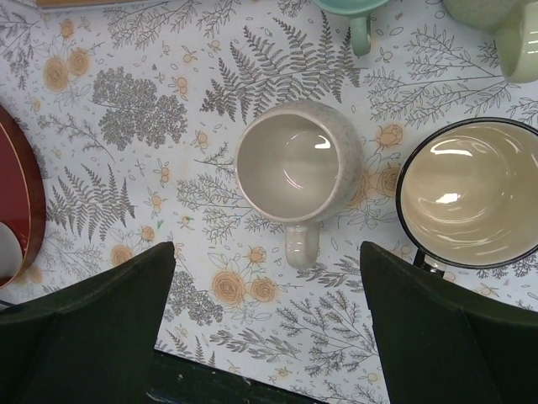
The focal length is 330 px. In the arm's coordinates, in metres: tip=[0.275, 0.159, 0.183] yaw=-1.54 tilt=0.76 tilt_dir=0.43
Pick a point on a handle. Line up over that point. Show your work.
Handle: at (301, 237)
Spot straight below the gripper: (311, 213)
Gap right in the image ≈ -0.010 m
Gap up in the image ≈ -0.021 m
Image right, in the arm's axes = (cos(yaw), sin(yaw)) = (cos(-1.54), sin(-1.54)) = (0.031, -1.000)
Image up, in the arm's axes = (-sin(yaw), cos(yaw)) = (1.000, 0.031)
Move = gap right × image right + gap up × image up = -0.010 × (0.031, -1.000) + (-0.021) × (1.000, 0.031) = (-0.021, 0.009) m
Target = tip + move = (0.275, 0.159) + (-0.021, 0.009) = (0.254, 0.168) m
Length of the move = √((-0.021)² + 0.009²) = 0.023 m
Lined up before moving (within 0.02 m)? 0.023 ≥ 0.02, so no
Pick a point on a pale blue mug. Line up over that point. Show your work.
Pale blue mug: at (361, 34)
Spot straight below the gripper: (311, 213)
Gap right in the image ≈ 0.026 m
Gap up in the image ≈ 0.121 m
Image right, in the arm's axes = (cos(yaw), sin(yaw)) = (cos(-1.54), sin(-1.54)) = (0.031, -1.000)
Image up, in the arm's axes = (-sin(yaw), cos(yaw)) = (1.000, 0.031)
Move = gap right × image right + gap up × image up = 0.026 × (0.031, -1.000) + 0.121 × (1.000, 0.031) = (0.122, -0.022) m
Target = tip + move = (0.275, 0.159) + (0.122, -0.022) = (0.397, 0.137) m
Length of the move = √(0.122² + (-0.022)²) = 0.124 m
Lined up before moving (within 0.02 m)? 0.124 ≥ 0.02, so no
